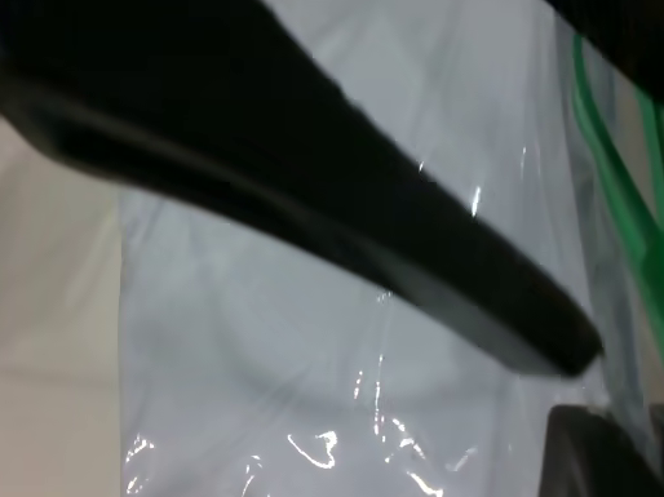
Operator: ok so the point at (535, 443) and the point at (164, 338), which one is further away from the camera in this shot
Robot: The point at (164, 338)
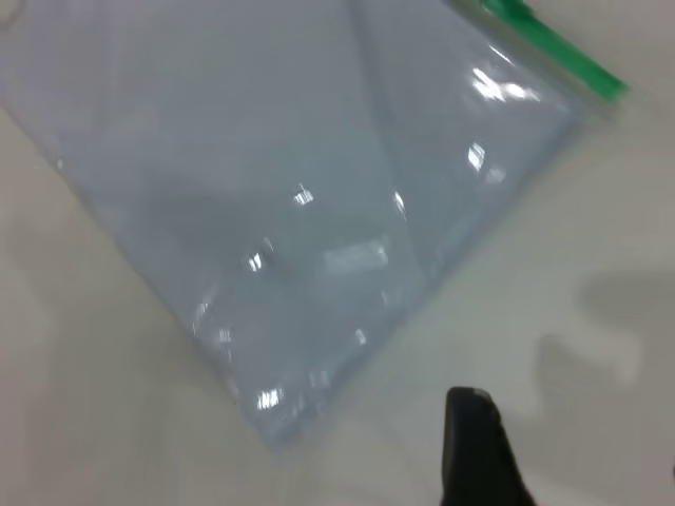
Operator: ok so the point at (443, 197) and the point at (468, 488), which one is further away from the camera in this shot
Robot: The point at (443, 197)
